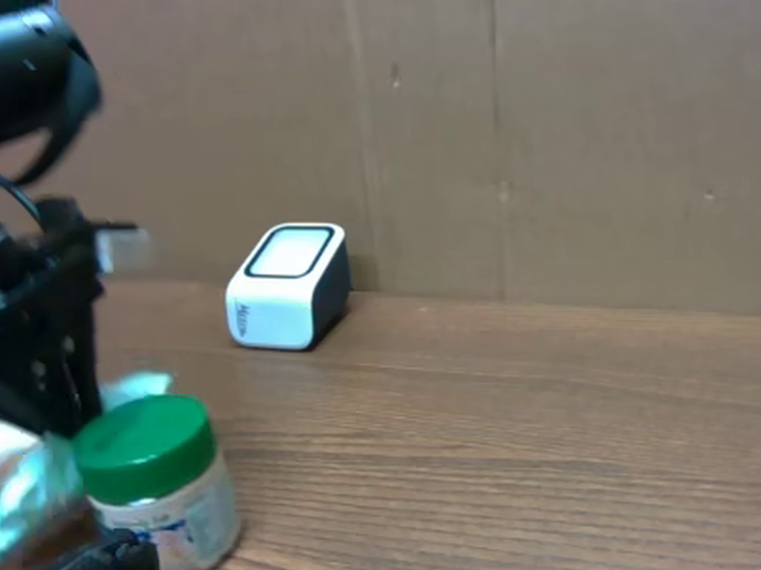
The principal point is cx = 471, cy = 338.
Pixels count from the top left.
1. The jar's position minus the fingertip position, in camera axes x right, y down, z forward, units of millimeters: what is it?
(-159, 21, 204)
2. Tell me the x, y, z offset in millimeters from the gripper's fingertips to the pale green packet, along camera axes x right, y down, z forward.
(-232, 49, 234)
